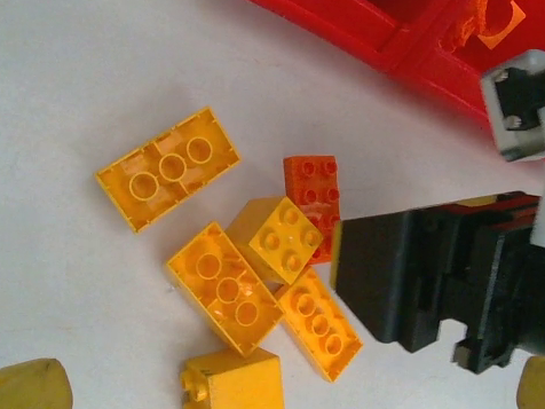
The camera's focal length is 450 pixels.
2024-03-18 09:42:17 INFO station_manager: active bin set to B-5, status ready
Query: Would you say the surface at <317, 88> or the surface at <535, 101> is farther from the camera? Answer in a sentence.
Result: My answer is the surface at <317, 88>.
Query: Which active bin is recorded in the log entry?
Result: B-5
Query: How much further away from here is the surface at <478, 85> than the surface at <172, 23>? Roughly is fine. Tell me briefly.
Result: 6cm behind.
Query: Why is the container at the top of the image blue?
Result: The container at the top of the image is red rather than blue.
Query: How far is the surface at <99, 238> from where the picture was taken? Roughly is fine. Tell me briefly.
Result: Close to 21cm.
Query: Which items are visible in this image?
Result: Toy bricks, a red container, gripper parts and a pale surface.
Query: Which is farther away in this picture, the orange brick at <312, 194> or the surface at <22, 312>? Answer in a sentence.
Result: The orange brick at <312, 194> is further.
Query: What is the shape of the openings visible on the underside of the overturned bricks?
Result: The openings are circular.
